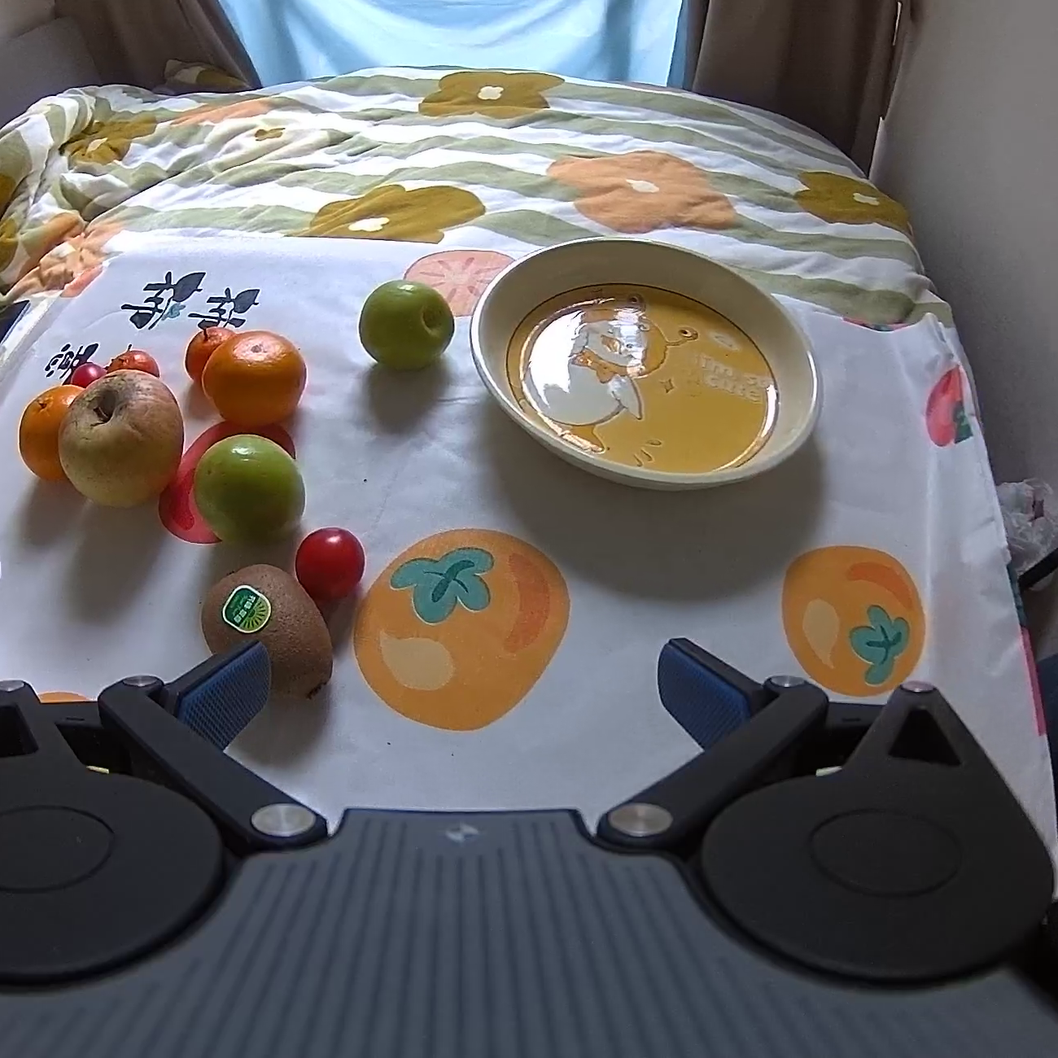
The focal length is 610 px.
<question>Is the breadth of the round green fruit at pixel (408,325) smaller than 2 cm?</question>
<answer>nope</answer>
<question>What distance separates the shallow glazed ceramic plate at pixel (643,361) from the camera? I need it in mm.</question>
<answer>The shallow glazed ceramic plate at pixel (643,361) sits about 342 mm away.</answer>
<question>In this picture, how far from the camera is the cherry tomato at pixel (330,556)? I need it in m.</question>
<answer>Around 0.262 m.</answer>
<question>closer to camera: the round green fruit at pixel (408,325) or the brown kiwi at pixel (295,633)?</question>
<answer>The brown kiwi is closest.</answer>
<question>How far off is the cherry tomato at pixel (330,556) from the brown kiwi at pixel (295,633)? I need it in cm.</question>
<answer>4.2 cm</answer>
